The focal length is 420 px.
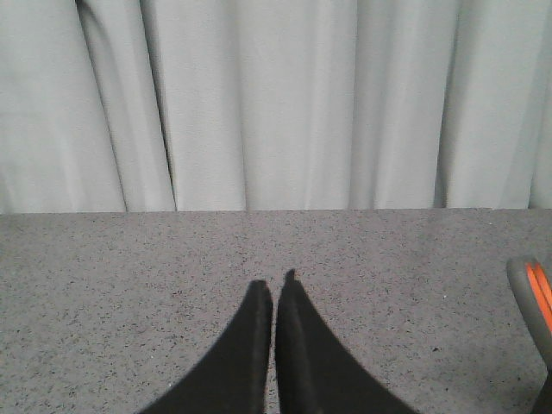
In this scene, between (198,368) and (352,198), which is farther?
(352,198)

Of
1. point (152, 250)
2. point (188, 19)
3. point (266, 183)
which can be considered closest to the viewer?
point (188, 19)

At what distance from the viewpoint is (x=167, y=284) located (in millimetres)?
494

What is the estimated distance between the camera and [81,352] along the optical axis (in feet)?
1.336

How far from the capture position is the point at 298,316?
0.299ft

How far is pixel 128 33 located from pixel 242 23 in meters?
0.145

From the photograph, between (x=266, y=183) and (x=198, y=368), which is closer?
(x=198, y=368)

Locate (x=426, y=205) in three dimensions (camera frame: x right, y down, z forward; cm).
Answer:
(23.6, 2.5, 67.1)

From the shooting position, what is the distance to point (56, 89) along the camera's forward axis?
54.9 centimetres

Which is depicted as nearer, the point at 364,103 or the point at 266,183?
the point at 364,103

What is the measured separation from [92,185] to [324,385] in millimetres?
605

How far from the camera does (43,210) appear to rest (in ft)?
2.071

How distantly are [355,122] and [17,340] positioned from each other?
480 mm

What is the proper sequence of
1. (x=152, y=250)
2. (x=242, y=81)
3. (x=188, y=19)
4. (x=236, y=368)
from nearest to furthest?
(x=236, y=368)
(x=188, y=19)
(x=152, y=250)
(x=242, y=81)

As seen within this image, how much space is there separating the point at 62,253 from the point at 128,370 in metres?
0.219

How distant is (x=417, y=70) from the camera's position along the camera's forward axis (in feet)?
1.842

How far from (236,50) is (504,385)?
47.8cm

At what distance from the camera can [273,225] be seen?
60.9 cm

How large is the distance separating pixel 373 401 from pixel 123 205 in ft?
2.033

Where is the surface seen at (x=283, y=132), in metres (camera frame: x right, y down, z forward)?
(0.010, -0.084, 0.617)

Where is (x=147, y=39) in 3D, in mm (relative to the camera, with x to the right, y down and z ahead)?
(-161, -188, 534)

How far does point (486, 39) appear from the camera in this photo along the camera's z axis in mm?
563

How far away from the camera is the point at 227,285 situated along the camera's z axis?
49.3 centimetres
